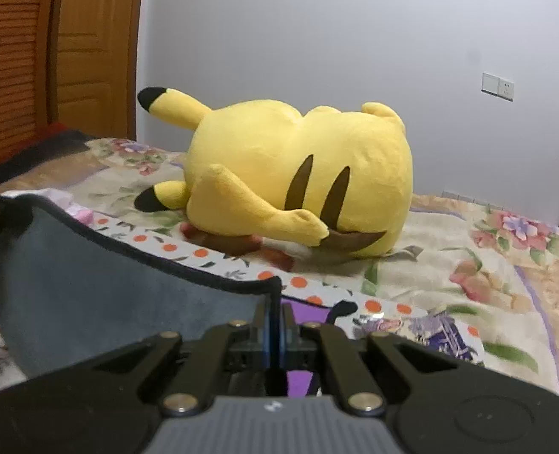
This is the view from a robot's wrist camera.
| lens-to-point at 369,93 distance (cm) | 134 |
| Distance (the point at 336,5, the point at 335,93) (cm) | 46 |
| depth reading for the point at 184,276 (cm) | 18 |
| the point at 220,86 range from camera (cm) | 157 |
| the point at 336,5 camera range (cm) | 121 |
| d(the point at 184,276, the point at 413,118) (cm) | 143 |
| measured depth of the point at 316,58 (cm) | 136 |
